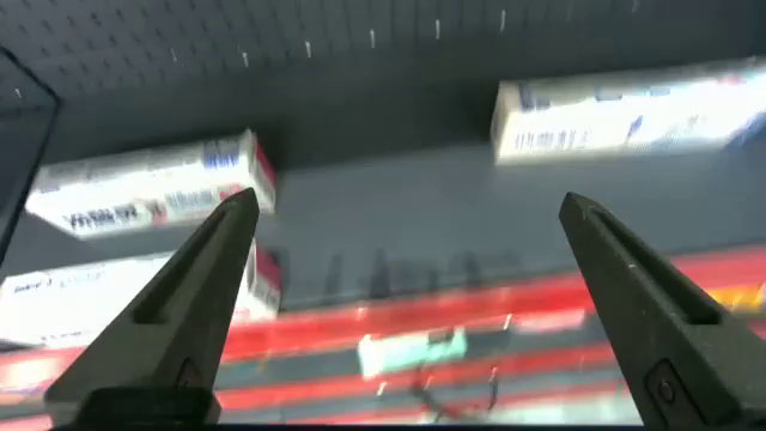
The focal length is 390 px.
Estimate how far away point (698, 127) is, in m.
0.33
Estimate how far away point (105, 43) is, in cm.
44.7
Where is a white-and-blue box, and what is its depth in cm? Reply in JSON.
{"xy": [628, 114], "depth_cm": 31.6}
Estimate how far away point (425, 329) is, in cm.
31.9
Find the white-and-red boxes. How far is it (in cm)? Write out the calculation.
Position in the image: (151, 190)
Opposite edges: (144, 150), (154, 226)
Size in the image = √((154 − 144)² + (226 − 150)²) = 77 px
True size ≈ 7.4 cm
Depth = focal length × true size ÷ size in the image = 390 × 7.4 ÷ 77 = 37.5 cm
